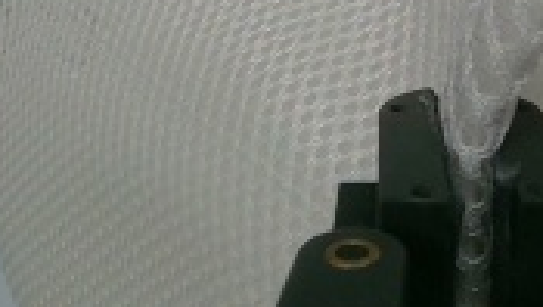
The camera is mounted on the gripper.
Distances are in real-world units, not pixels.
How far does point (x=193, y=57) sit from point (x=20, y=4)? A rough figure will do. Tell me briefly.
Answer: ~66 millimetres
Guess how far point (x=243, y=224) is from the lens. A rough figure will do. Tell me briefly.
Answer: Around 167 millimetres.
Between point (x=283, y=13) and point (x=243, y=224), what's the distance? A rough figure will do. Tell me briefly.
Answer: Estimated: 58 millimetres.
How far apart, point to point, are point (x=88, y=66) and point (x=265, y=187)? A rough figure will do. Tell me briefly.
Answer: Close to 70 millimetres.
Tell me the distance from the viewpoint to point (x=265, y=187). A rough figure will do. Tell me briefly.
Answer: That's 167 millimetres.
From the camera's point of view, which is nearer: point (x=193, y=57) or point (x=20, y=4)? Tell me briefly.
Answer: Point (x=193, y=57) is nearer the lens.
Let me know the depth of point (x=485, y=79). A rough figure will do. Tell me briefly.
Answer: Around 93 millimetres.
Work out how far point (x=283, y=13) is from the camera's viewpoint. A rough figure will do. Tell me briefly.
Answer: 185 millimetres.
